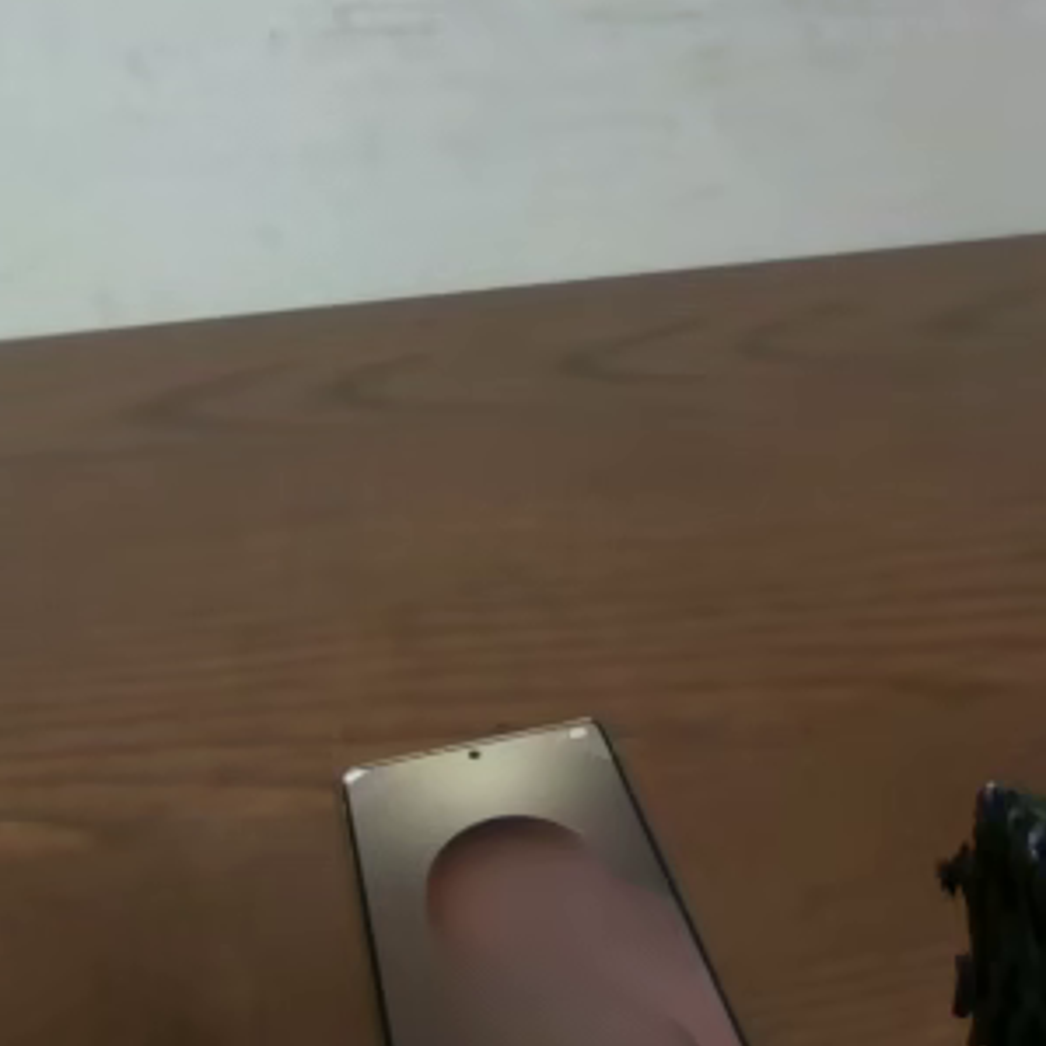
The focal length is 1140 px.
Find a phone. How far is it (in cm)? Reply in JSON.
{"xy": [540, 963], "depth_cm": 27.4}
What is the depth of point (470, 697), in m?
0.35
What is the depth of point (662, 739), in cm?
33.6
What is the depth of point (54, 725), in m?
0.35
